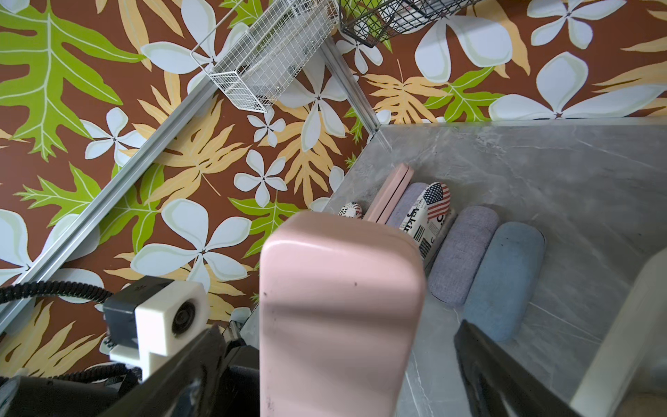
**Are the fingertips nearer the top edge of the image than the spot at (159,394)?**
yes

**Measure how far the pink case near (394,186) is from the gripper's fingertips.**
38.9 cm

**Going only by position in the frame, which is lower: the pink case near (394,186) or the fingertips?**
the fingertips

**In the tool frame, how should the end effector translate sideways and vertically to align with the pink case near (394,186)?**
11.8 cm right, 7.9 cm down

